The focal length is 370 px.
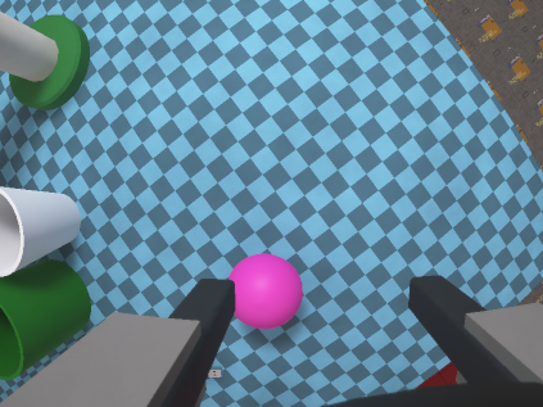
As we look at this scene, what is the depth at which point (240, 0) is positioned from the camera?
0.284 meters

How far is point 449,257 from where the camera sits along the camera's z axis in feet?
0.954

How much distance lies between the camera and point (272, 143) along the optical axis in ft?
0.959

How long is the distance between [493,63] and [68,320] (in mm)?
1361

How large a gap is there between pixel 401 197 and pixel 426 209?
0.025 m

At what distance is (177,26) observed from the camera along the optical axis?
0.949 ft

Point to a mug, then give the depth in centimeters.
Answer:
(32, 311), 23.5 centimeters

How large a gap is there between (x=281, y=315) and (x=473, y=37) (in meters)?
1.247

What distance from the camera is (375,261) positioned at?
29.5cm

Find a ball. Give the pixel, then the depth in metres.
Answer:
(266, 290), 0.246 metres

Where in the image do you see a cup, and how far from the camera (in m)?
(1, 231), 0.256 m

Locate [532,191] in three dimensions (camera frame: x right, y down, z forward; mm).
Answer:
(234, -5, 281)

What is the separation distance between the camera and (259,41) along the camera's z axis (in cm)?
28.6

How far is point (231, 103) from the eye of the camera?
0.292 meters

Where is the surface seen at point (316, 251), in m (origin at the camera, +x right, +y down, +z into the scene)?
(0.036, 0.038, 0.297)

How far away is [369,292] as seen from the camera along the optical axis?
298 mm

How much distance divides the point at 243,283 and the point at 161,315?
10.8cm
